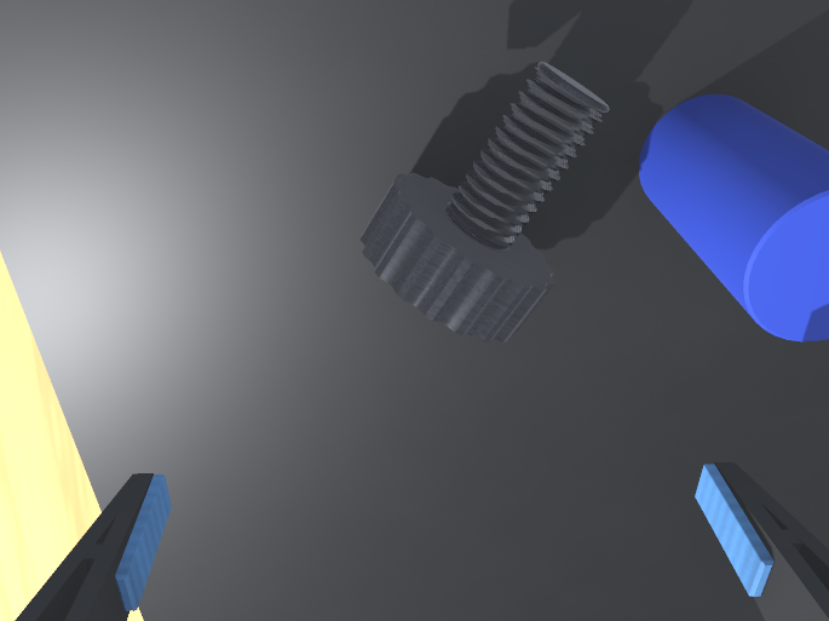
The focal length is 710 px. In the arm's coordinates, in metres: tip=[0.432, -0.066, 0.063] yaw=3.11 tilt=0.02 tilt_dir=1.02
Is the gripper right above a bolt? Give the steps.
Bolt: pixel (476, 230)
Going straight down, the gripper lands at: (414, 259)
Offset right in the picture ≈ 0.013 m
Offset up in the picture ≈ 0.023 m
Picture right, in the arm's axes = (cos(yaw), sin(yaw)) = (cos(3.11), sin(3.11)) = (-1.000, 0.032)
Picture up, in the arm's axes = (-sin(yaw), cos(yaw)) = (-0.032, -1.000)
Move = offset right × picture right + offset up × picture up = 0.013 × (-1.000, 0.032) + 0.023 × (-0.032, -1.000) = (-0.014, -0.023) m
Target = tip + move = (0.432, -0.066) + (-0.014, -0.023) = (0.418, -0.089) m
Length of the move = √((-0.014)² + (-0.023)²) = 0.027 m
Lined up (within 0.02 m)? 0.027 ≥ 0.02, so no
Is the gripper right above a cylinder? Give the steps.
Cylinder: pixel (747, 207)
Going straight down, the gripper lands at: (414, 259)
Offset right in the picture ≈ 0.064 m
Offset up in the picture ≈ 0.039 m
Picture right, in the arm's axes = (cos(yaw), sin(yaw)) = (cos(3.11), sin(3.11)) = (-1.000, 0.032)
Picture up, in the arm's axes = (-sin(yaw), cos(yaw)) = (-0.032, -1.000)
Move = offset right × picture right + offset up × picture up = 0.064 × (-1.000, 0.032) + 0.039 × (-0.032, -1.000) = (-0.065, -0.037) m
Target = tip + move = (0.432, -0.066) + (-0.065, -0.037) = (0.367, -0.103) m
Length of the move = √((-0.065)² + (-0.037)²) = 0.075 m
Lined up (within 0.02 m)? 0.075 ≥ 0.02, so no
